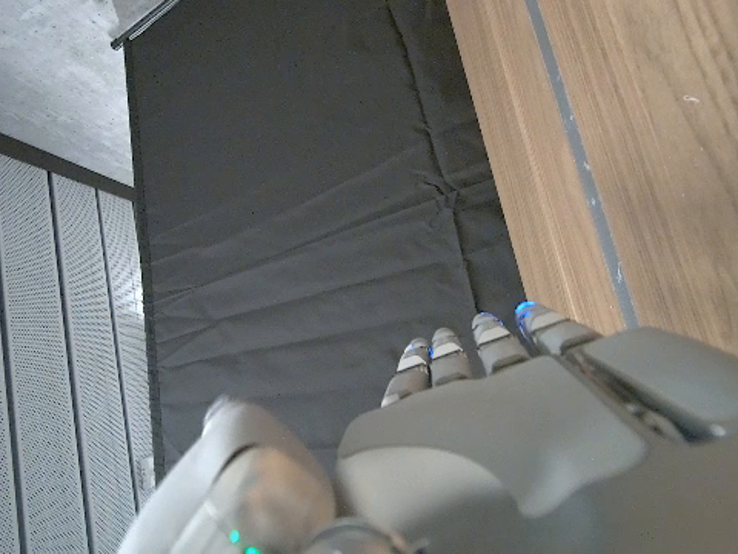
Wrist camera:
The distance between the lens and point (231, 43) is 86 cm.
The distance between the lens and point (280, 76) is 79 cm.
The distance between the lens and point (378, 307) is 66 cm.
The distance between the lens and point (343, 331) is 68 cm.
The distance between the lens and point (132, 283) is 159 cm.
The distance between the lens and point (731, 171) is 14 cm.
